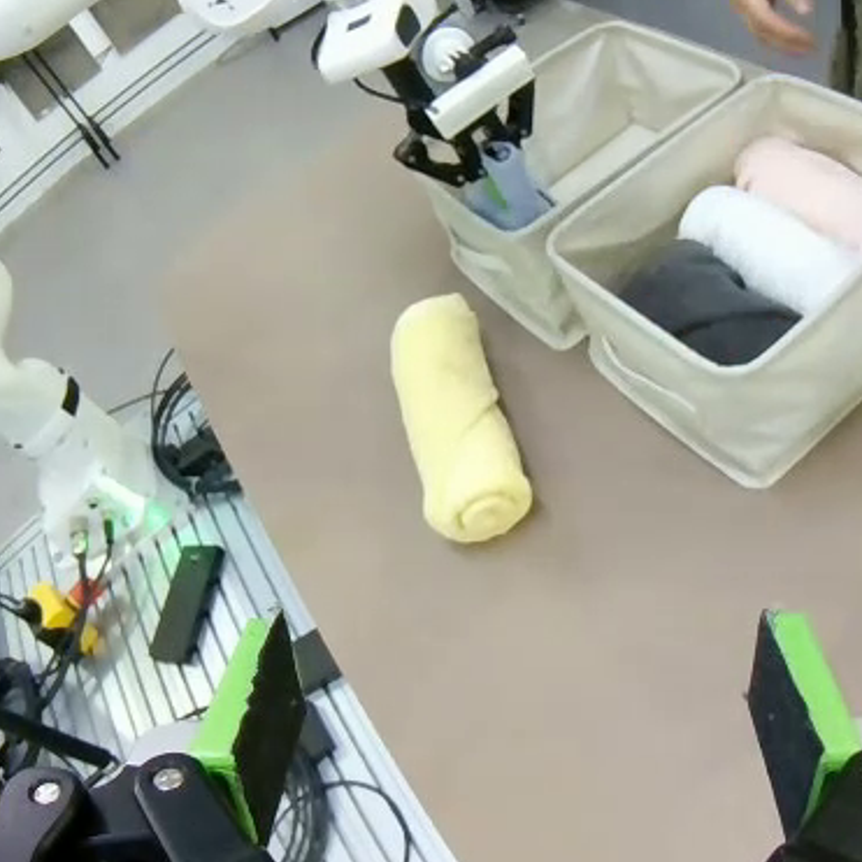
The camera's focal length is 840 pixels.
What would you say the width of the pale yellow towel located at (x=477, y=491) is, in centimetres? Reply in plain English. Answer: In reality, the pale yellow towel located at (x=477, y=491) is 7.6 centimetres wide.
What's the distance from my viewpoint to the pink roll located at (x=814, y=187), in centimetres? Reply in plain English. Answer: The range from the camera to the pink roll located at (x=814, y=187) is 66.5 centimetres.
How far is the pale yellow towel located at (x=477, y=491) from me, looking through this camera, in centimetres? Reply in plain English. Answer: The distance from the camera to the pale yellow towel located at (x=477, y=491) is 62.6 centimetres.
